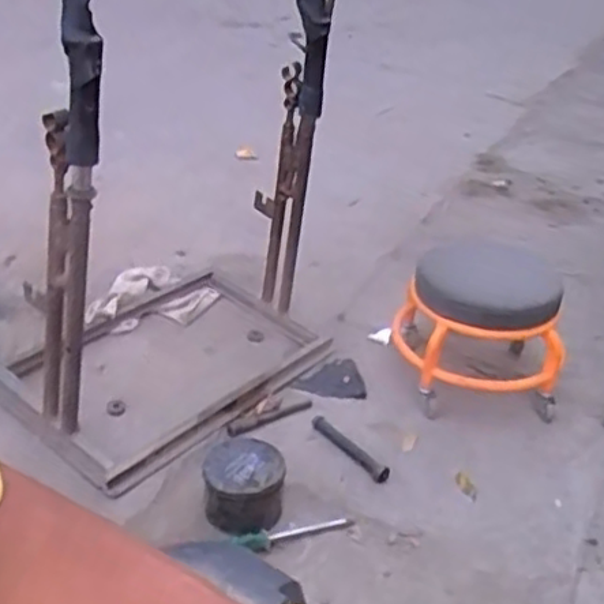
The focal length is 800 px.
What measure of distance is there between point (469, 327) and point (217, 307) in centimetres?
52.9

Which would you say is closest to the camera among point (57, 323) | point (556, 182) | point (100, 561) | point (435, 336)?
point (100, 561)

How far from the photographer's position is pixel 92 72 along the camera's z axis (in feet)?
3.166

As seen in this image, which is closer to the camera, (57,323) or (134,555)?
(134,555)

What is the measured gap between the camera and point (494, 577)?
1.170m

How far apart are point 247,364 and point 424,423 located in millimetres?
344

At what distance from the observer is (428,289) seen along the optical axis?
1.432 m

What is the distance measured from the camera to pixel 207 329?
62.17 inches

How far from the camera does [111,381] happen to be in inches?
56.90

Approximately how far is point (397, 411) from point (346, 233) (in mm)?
573

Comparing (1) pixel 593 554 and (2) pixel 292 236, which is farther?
(2) pixel 292 236

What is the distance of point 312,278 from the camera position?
1776 millimetres

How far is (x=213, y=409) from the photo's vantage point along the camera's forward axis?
54.06 inches

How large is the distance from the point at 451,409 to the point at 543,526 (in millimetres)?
274

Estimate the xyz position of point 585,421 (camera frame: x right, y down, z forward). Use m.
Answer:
(0.513, 0.217, 1.447)

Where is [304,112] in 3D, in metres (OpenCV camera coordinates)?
(0.005, -0.322, 1.353)

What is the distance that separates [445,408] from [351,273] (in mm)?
456

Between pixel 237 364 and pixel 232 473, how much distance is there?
0.344 m

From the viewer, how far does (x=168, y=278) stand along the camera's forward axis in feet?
5.498

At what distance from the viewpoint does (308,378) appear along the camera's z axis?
4.946 feet

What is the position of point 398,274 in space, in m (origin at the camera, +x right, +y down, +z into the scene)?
(0.220, -0.062, 1.818)

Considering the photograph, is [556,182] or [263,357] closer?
[263,357]

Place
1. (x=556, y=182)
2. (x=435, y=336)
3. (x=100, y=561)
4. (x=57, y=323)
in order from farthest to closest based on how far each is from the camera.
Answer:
(x=556, y=182) > (x=435, y=336) > (x=57, y=323) > (x=100, y=561)
